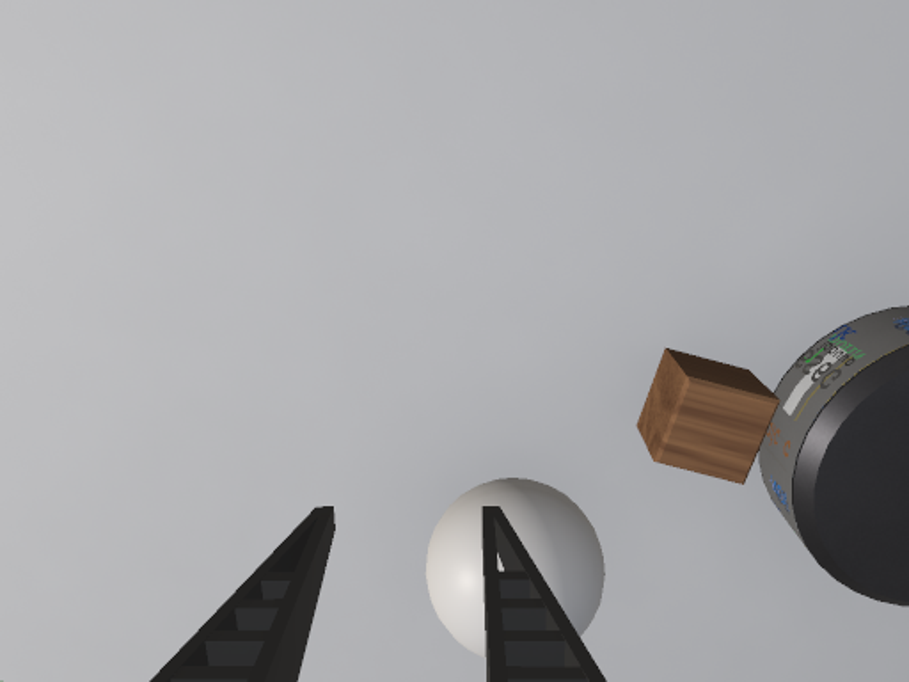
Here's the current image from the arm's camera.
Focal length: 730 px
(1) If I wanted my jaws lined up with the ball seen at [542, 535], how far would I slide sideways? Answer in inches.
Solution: 1.2in right, roughly.
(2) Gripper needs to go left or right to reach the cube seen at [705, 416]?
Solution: Hmm, right.
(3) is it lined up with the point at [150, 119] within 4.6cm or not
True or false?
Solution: false
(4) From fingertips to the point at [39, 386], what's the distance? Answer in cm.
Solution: Approximately 17.3cm.
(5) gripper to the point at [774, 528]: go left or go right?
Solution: Right, I think.
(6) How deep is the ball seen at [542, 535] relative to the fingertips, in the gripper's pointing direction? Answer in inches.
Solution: 2.6in more.
